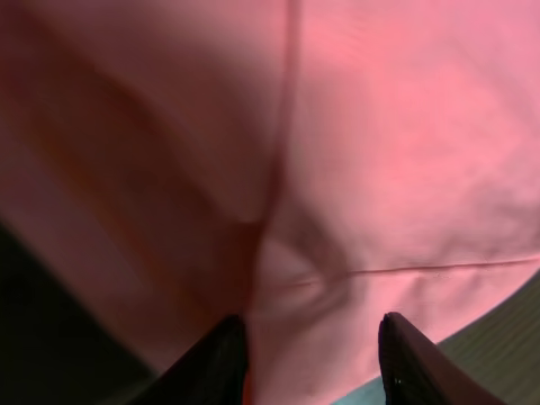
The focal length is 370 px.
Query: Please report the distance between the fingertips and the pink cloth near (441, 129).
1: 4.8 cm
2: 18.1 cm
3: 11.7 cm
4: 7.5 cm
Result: 4
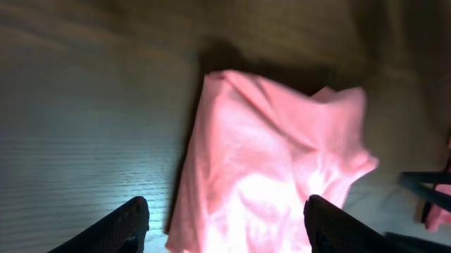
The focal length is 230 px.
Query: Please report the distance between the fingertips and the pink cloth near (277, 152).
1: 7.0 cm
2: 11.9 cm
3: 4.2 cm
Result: 2
